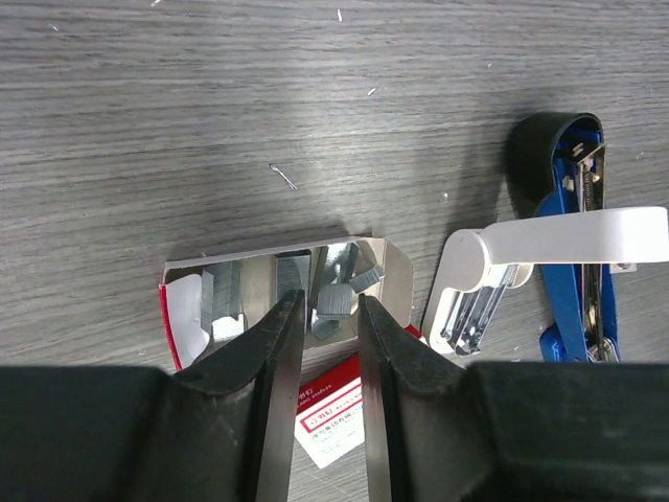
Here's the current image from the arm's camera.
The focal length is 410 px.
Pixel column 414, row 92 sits 141 mm from the camera.
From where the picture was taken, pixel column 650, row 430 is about 32 mm away.
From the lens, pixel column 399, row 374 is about 75 mm away.
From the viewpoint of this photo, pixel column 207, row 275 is 135 mm away.
